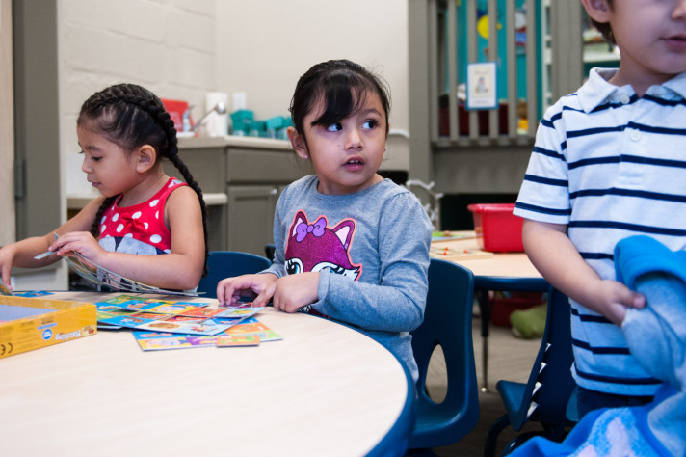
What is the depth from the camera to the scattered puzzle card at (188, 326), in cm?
83.2
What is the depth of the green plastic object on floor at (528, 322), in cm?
321.7
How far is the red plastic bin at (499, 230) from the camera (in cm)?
168.4
